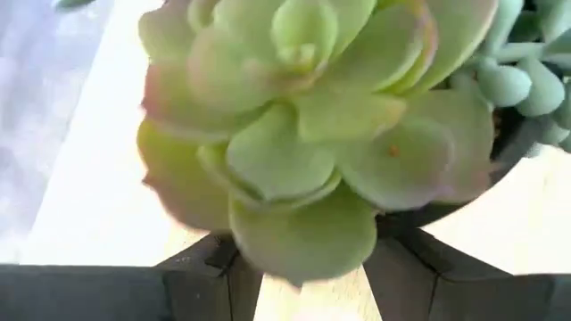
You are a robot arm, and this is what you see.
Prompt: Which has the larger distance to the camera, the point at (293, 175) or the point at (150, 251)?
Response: point at (150, 251)

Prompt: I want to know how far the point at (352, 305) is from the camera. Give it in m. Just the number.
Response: 0.263

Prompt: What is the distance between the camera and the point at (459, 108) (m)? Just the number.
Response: 0.063

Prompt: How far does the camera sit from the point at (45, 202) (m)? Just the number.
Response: 0.370

